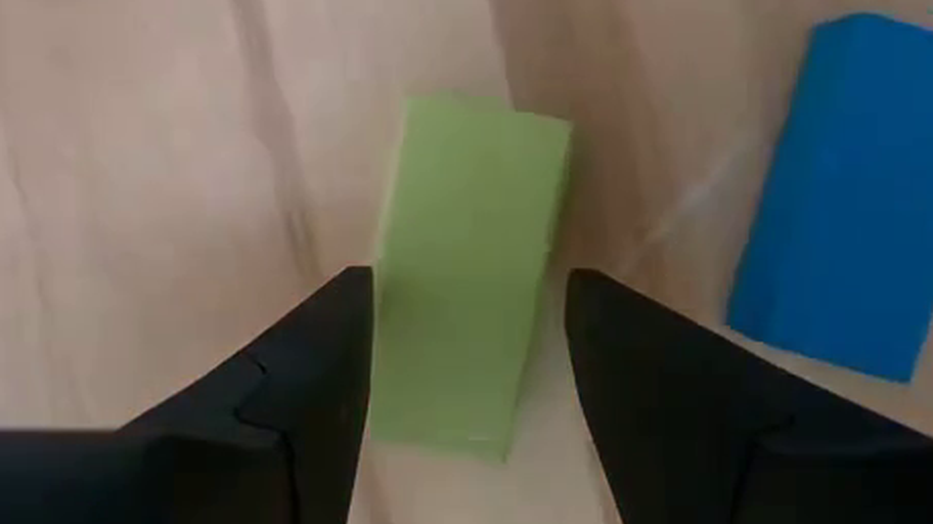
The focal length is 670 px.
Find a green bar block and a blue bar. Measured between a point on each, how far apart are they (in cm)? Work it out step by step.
Green bar block: at (465, 228), depth ≈ 11.1 cm
Blue bar: at (864, 197), depth ≈ 11.3 cm
Offset in the image plane ≈ 6.9 cm
Depth offset = 11.3 − 11.1 = 0.2 cm
Total distance = √(offset in the image plane² + depth offset²) = √(6.9² + 0.2²) = 6.9 cm
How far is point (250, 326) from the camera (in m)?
0.124
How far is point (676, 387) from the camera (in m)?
0.070
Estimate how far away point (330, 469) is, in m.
0.078
